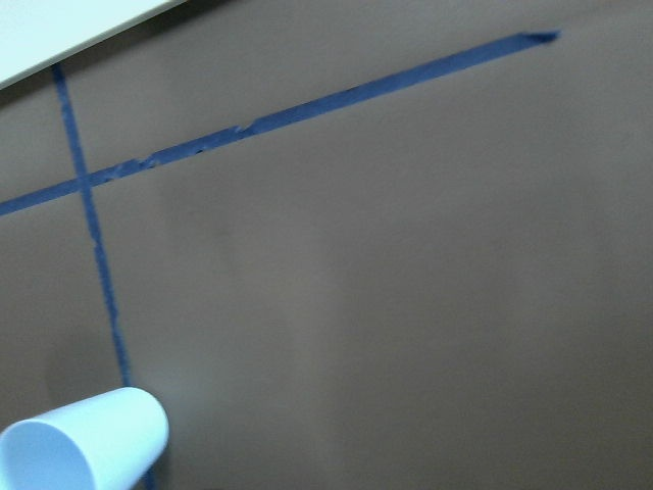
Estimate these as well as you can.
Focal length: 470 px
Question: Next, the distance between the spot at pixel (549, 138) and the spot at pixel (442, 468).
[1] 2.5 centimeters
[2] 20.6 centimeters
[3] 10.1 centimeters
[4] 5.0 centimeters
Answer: 2

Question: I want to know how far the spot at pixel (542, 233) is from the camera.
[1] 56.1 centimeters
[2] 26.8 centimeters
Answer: 2

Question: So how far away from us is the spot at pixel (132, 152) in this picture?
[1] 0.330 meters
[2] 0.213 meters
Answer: 1

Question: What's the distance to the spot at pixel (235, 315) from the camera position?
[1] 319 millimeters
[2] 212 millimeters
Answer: 1

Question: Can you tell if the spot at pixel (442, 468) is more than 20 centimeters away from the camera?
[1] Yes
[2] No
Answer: 1

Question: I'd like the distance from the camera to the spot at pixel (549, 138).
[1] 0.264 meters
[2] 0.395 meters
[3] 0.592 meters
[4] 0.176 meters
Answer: 1

